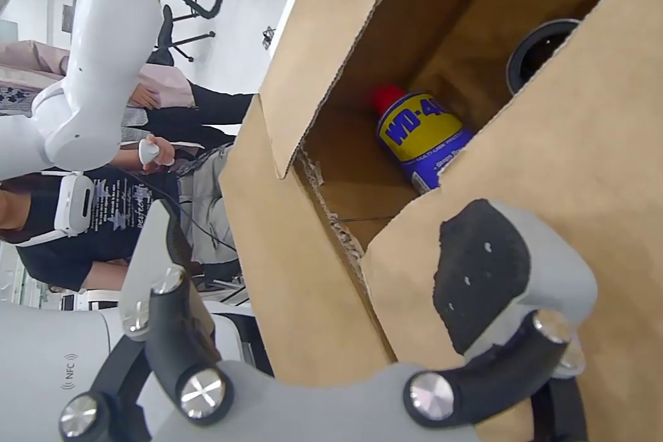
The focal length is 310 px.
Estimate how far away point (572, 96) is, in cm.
8.8
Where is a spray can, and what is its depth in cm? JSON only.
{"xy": [416, 131], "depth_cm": 25.2}
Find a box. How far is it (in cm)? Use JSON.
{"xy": [625, 143], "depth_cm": 7.8}
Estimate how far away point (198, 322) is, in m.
0.080
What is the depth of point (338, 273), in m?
0.180
